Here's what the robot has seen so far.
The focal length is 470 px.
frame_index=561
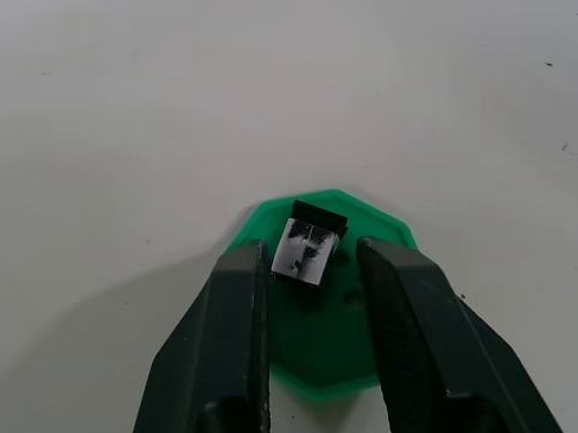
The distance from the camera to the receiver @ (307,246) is 10.4 cm.
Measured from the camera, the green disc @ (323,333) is 9.7 cm away.
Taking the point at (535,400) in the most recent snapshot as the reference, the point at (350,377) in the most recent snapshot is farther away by 3.2 cm.
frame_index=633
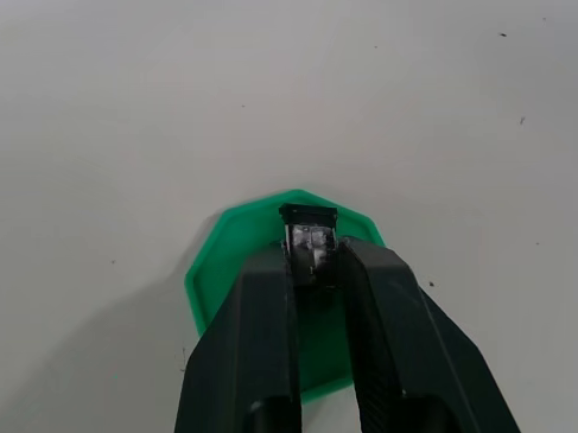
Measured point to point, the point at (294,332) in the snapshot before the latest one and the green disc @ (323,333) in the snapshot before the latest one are 0.6 cm apart.
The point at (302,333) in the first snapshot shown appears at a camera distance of 9.7 cm.
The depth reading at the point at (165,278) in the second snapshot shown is 10.7 cm.
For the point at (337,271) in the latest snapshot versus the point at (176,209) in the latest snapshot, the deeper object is the point at (176,209) in the latest snapshot.
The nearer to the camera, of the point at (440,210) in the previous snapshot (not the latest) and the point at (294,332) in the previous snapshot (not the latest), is the point at (294,332) in the previous snapshot (not the latest).
